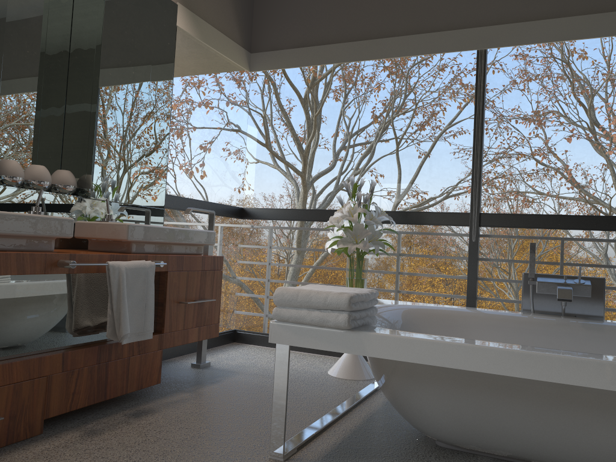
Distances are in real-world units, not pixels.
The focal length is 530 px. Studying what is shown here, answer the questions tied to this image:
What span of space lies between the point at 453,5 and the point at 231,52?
1643mm

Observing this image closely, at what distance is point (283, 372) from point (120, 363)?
36.0 inches

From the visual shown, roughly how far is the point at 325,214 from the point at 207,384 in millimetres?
1582

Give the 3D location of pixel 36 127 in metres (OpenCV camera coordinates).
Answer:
(-1.42, -0.52, 2.79)

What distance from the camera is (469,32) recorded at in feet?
11.9

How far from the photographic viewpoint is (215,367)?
3.38 metres

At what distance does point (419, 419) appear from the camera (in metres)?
2.12

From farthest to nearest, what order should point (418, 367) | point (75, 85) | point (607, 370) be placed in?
point (75, 85)
point (418, 367)
point (607, 370)

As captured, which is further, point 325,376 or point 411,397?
point 325,376

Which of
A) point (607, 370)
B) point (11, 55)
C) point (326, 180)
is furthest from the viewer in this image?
point (326, 180)

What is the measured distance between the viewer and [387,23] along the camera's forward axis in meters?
3.88

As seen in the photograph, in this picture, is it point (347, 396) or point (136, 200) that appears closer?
point (347, 396)

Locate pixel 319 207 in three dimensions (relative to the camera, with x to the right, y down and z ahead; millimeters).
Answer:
(383, -613, 18345)

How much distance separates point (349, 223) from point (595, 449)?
1.96 metres

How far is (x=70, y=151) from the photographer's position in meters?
2.91

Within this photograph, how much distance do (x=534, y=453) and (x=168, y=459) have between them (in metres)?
1.33

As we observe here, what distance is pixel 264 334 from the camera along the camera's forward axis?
4.16 meters

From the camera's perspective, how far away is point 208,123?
623cm

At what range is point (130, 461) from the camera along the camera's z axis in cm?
188

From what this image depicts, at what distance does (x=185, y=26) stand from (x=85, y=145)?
1186mm

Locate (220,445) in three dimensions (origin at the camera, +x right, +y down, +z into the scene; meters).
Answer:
(-0.34, 0.85, 2.07)

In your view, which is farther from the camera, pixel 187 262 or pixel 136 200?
pixel 136 200

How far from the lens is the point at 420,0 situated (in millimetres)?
3783
